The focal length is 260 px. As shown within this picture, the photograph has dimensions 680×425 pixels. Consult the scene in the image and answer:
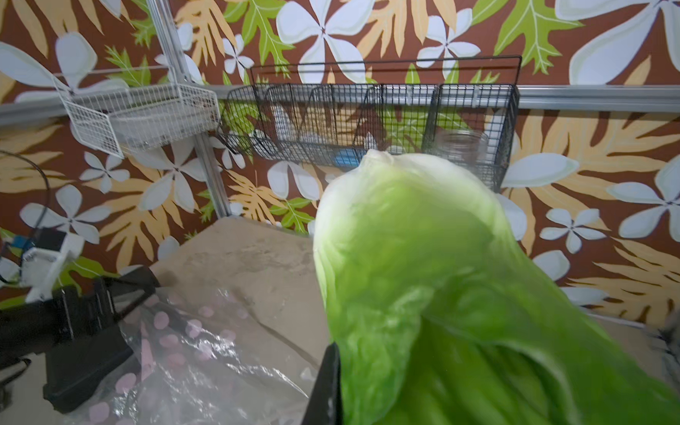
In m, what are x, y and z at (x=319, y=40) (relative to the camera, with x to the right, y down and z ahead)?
(-0.043, -0.337, 0.541)

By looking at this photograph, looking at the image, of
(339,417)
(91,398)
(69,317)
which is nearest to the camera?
(339,417)

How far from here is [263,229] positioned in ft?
2.776

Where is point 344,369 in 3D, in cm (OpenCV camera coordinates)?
(0.1, 4.7, 8.2)

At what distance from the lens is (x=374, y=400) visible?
0.068m

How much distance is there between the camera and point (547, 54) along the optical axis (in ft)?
1.297

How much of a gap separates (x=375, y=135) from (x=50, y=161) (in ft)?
2.299

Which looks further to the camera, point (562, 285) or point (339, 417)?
point (562, 285)

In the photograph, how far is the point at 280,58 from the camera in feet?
1.976

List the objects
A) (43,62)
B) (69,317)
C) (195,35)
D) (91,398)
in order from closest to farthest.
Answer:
(69,317) < (91,398) < (43,62) < (195,35)

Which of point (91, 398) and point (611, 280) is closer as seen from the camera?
point (91, 398)

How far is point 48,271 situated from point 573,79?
2.584ft

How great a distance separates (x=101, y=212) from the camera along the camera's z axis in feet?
2.149

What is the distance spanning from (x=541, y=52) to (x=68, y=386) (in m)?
0.889

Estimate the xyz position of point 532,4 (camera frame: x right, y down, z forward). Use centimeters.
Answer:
(28.7, -28.9, 37.8)

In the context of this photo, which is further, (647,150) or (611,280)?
(611,280)

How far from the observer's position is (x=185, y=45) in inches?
28.18

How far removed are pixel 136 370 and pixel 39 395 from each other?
186 millimetres

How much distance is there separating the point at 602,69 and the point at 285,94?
0.572 m

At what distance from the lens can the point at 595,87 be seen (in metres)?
0.376

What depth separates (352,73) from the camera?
0.541m

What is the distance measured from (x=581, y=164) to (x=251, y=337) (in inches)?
26.90

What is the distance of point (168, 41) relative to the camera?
70.2 cm
